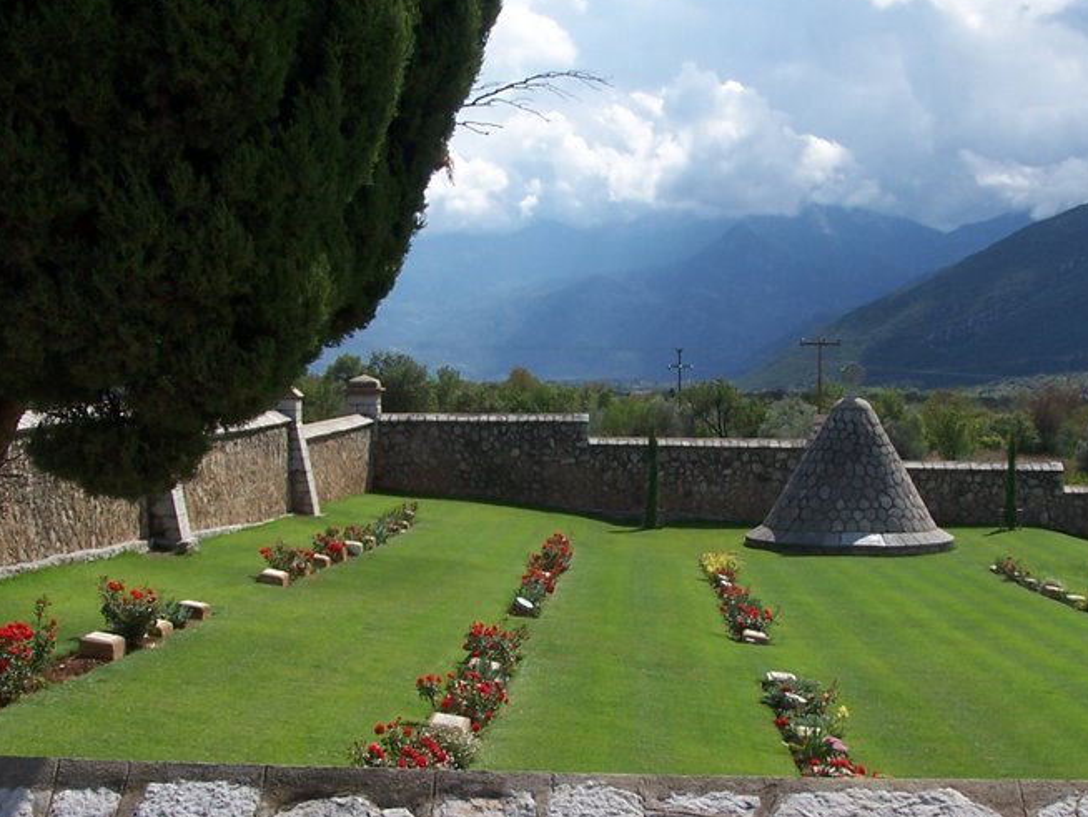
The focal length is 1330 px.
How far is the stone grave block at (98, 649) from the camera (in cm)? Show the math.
Opposite edges: (78, 643), (126, 650)
True span: about 35.4 cm
Span in pixels = sqrt((126 - 78)^2 + (650 - 643)^2) = 49 px
Depth = focal length * true span / span in pixels = 1330 * 35.4 / 49 = 960.9 cm
